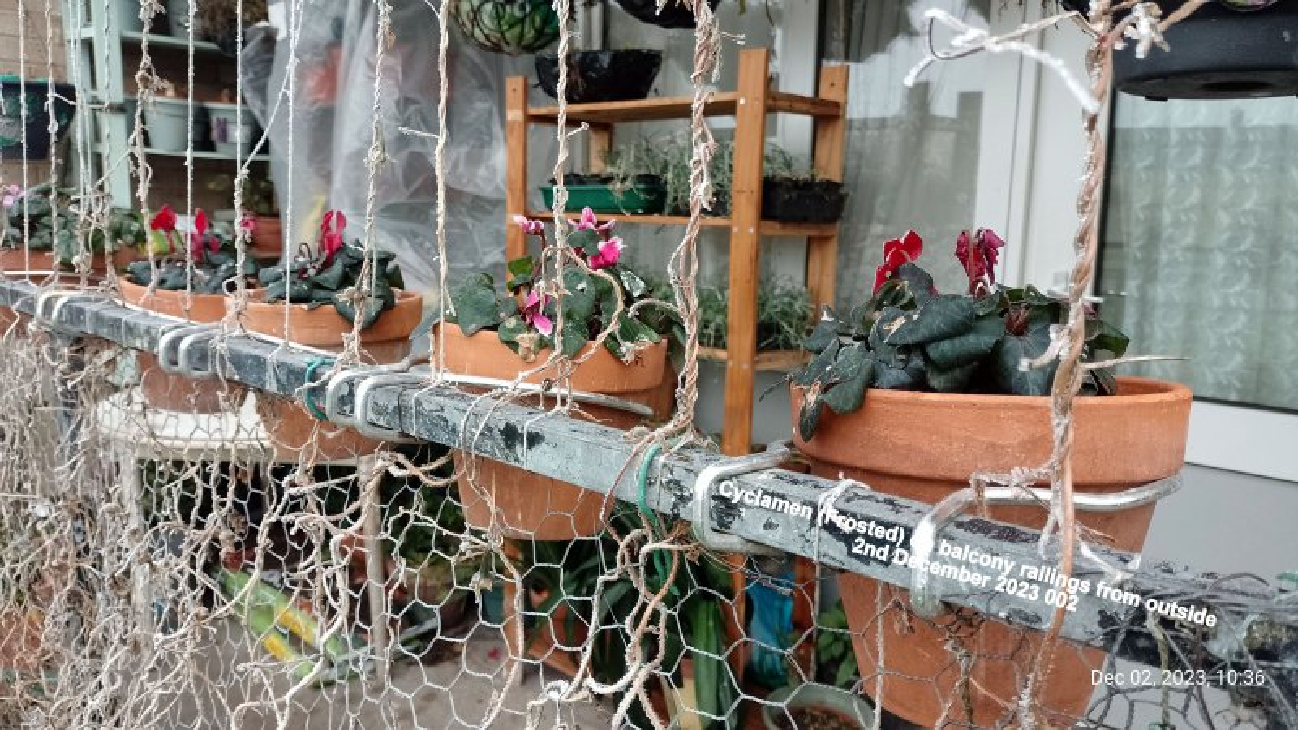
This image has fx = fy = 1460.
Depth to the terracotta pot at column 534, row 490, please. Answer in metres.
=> 1.20 m
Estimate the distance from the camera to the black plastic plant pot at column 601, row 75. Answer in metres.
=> 2.33 m
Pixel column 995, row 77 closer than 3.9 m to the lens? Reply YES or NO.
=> YES
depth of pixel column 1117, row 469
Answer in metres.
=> 1.00 m
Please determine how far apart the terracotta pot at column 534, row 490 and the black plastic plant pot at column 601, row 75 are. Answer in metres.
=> 1.26 m
